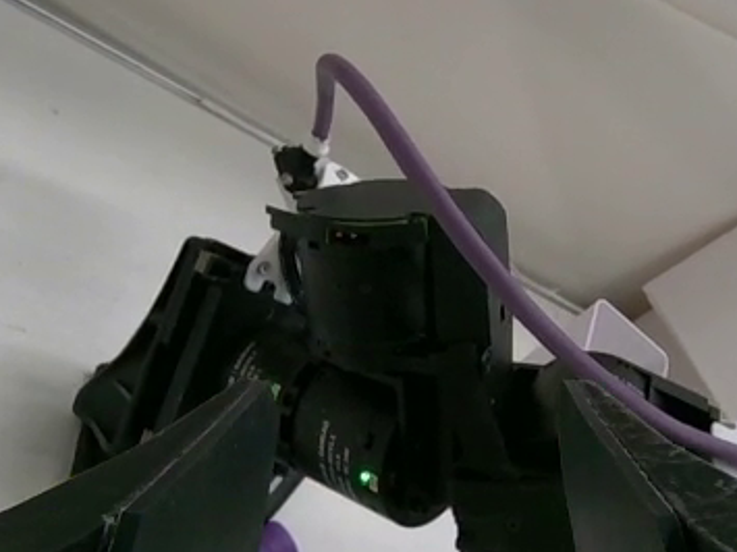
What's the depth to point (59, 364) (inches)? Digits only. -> 17.0
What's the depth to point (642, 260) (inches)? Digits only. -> 38.8
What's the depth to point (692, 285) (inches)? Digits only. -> 38.5
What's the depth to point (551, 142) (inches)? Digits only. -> 31.7
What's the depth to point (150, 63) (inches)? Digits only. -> 26.2
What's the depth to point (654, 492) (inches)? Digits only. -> 3.4
